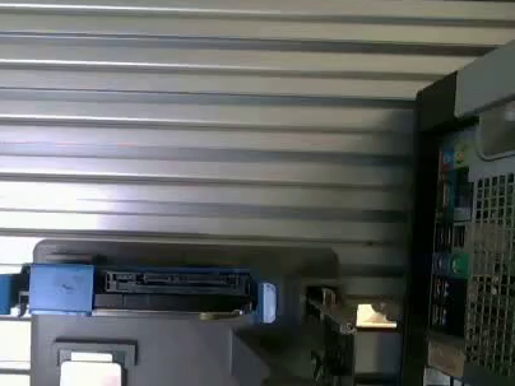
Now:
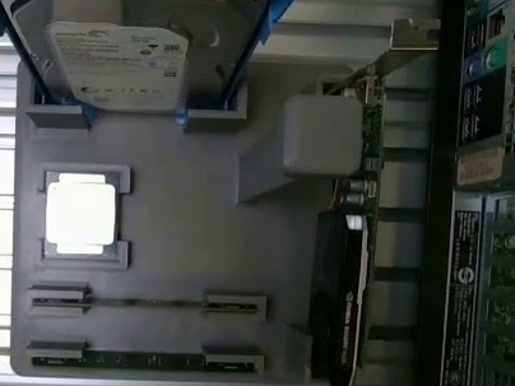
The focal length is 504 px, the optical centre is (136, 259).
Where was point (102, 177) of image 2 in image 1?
[110, 356]
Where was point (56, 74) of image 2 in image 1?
hidden
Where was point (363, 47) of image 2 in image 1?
[349, 229]
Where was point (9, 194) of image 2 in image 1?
[26, 362]
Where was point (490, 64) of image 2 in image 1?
[455, 268]
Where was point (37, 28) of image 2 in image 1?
hidden
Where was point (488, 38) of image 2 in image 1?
[454, 246]
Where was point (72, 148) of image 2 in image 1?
[82, 324]
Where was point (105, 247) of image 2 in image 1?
out of view
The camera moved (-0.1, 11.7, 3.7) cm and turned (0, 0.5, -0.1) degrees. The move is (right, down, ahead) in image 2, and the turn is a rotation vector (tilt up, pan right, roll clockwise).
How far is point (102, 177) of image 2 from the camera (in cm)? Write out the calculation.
Match in image 1: (110, 356)
Lens distortion: small
With the camera's turn undone = (110, 356) rotated by (0, -0.5, 0.1) degrees = (105, 356)
Parallax in y = 356 - 177 = 179 px
Pixels from centre = 356 - 259 = 97 px
Depth = (focal length * move down - pixels from centre * move ahead) / parallax = (504 * 11.7 - 97 * 3.7) / 179 = (5896.8 - 358.9) / 179 = 5537.9 / 179 = 30.9 cm
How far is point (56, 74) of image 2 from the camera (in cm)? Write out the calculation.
Match in image 1: hidden, so can't triangulate
Depth by eye: about 25.5 cm
